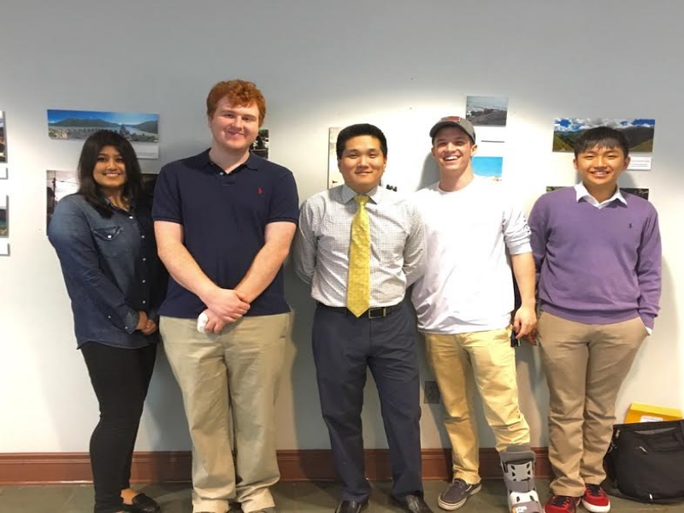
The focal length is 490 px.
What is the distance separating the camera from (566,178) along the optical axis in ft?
7.62

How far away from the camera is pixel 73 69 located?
2199 mm

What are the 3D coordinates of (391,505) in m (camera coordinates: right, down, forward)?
(0.22, 1.13, 2.20)

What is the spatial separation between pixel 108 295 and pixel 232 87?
3.02 ft

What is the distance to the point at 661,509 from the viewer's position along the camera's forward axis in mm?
2181

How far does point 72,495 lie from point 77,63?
1.96 metres

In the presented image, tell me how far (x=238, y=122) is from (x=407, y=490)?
66.7 inches

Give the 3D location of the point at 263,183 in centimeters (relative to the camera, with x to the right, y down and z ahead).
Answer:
(-31, -29, 192)

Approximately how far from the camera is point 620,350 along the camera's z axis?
210cm

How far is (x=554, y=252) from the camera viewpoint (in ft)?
7.07

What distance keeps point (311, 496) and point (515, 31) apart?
93.5 inches

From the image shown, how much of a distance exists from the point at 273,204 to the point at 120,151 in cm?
65

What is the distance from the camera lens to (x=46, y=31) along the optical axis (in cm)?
218

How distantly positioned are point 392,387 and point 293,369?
562mm

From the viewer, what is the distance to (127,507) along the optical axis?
2.15 m

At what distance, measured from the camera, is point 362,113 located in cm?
226

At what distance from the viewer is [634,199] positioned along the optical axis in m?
2.16

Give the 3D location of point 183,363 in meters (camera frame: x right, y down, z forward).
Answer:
(-0.63, 0.42, 1.95)
